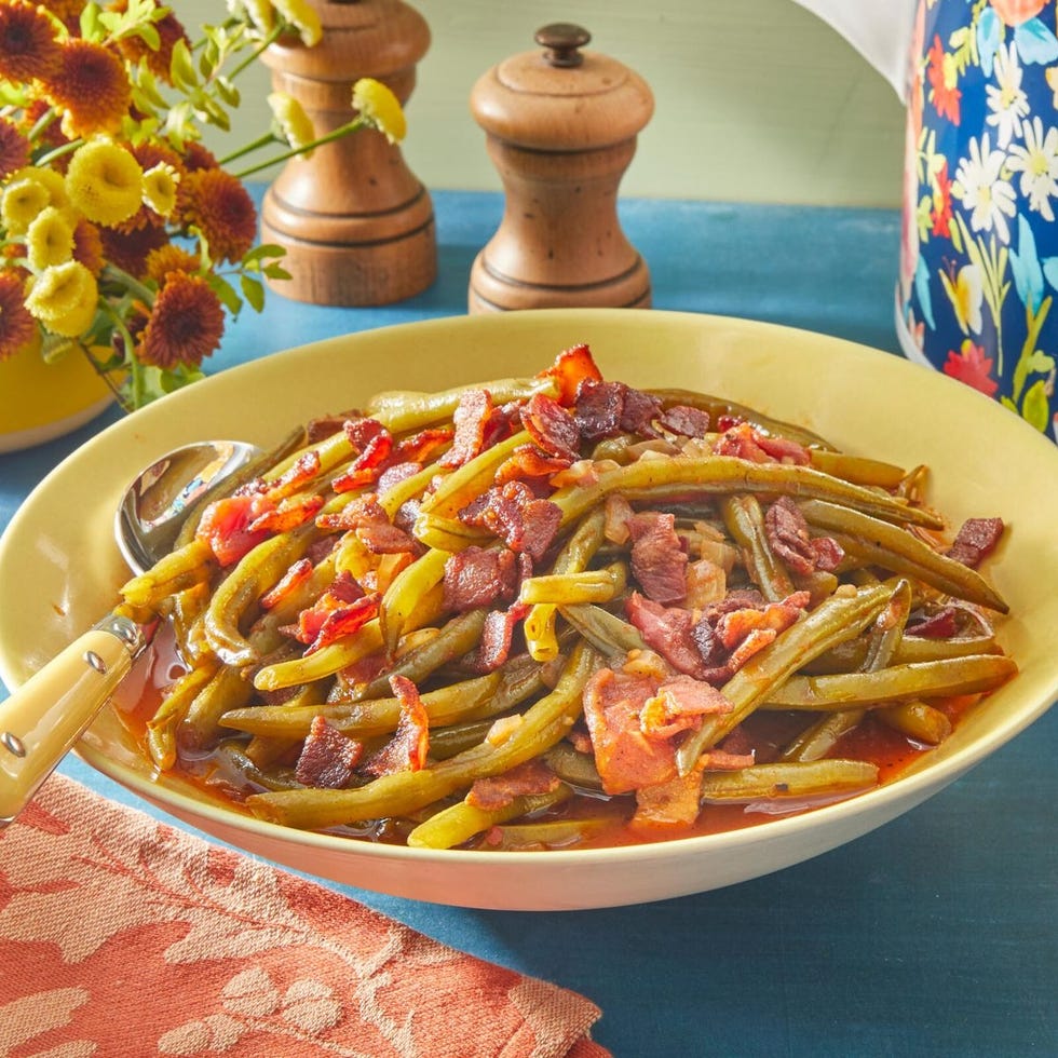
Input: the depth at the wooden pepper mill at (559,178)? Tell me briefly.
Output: I'd estimate 752 millimetres.
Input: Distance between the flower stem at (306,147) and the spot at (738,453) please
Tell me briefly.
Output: 236 millimetres
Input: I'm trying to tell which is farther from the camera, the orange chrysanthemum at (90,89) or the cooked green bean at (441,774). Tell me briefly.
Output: I'd go with the orange chrysanthemum.
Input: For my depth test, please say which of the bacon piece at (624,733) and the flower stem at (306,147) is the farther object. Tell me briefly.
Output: The flower stem is further.
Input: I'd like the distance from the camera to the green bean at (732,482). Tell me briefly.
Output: That's 574 millimetres.
